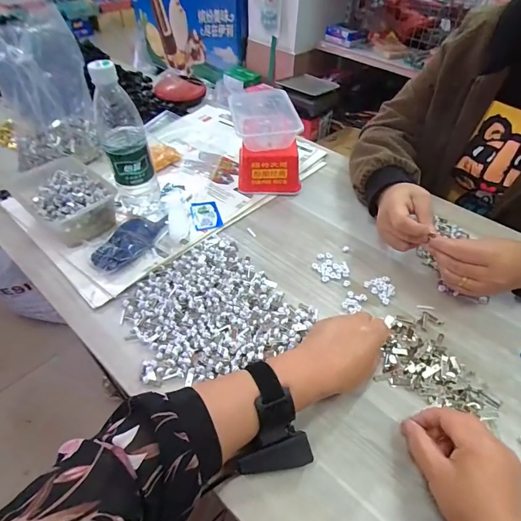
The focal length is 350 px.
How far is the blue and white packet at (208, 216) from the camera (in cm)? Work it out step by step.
Opposite edges: (202, 202), (209, 230)
Physical size ~ 4.8 cm
Size in the image = sqrt((209 - 202)**2 + (230 - 202)**2) = 29 px
Depth = focal length * physical size / size in the image = 350 * 4.8 / 29 = 57.9 cm
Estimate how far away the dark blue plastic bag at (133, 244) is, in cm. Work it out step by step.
Opposite edges: (109, 272), (166, 216)
Physical size ~ 12.1 cm
Size in the image = sqrt((166 - 109)**2 + (272 - 216)**2) = 80 px
Depth = focal length * physical size / size in the image = 350 * 12.1 / 80 = 52.9 cm
